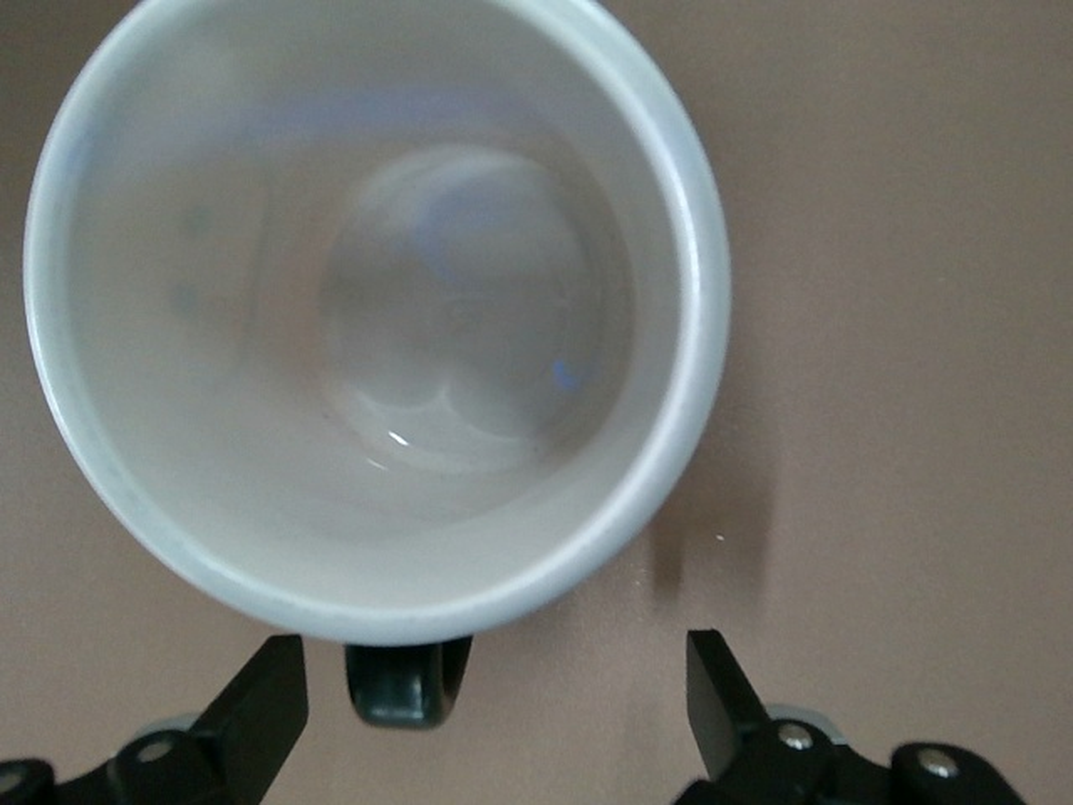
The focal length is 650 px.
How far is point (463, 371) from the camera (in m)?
0.169
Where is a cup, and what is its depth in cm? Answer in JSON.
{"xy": [378, 264], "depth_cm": 16.7}
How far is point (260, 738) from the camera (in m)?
0.124
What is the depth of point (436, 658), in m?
0.112
